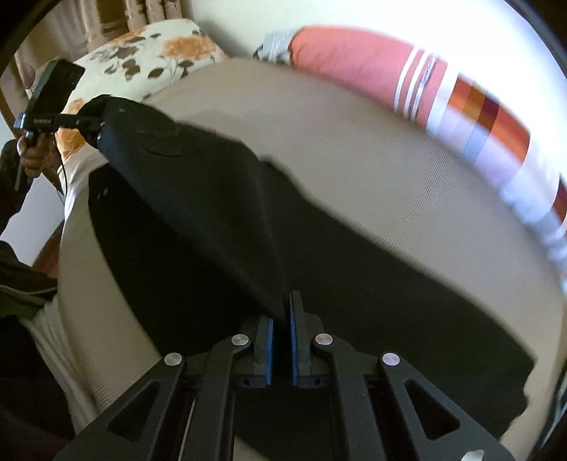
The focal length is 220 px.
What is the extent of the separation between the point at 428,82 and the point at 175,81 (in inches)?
24.83

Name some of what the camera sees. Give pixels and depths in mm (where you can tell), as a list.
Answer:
- flowered pillow (148,53)
- beige bed (354,149): 282 mm

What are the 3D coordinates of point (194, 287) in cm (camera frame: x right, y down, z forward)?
(-8.0, 4.3, 18.7)

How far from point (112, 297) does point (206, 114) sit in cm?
33.9

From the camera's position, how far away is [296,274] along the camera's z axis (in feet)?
0.605

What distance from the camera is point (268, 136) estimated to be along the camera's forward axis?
0.296 metres

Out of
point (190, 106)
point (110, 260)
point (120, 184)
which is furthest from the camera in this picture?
point (190, 106)

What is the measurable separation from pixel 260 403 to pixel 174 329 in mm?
100

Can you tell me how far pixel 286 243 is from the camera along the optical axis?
20.1 cm

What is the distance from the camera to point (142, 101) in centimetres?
41.2

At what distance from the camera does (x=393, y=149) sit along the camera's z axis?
0.286 meters

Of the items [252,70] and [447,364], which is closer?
[447,364]

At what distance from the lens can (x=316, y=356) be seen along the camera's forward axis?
0.072 meters

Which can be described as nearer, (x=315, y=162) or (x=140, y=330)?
(x=140, y=330)

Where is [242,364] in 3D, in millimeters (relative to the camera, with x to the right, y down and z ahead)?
(-14, 44, 68)

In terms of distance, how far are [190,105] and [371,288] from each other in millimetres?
461

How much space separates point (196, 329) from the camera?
0.171m

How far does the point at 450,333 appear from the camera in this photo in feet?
0.487
